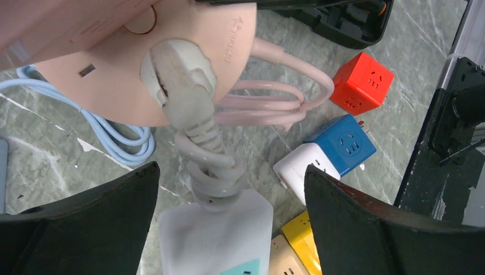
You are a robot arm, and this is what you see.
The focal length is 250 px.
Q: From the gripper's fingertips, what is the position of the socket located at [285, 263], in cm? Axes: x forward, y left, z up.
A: (11.9, -5.4, -11.8)
